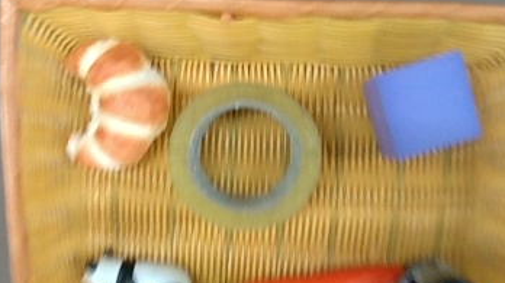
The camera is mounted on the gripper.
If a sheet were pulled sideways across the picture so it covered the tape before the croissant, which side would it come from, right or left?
right
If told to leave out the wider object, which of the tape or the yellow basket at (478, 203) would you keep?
the tape
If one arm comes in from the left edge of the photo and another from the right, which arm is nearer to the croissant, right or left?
left
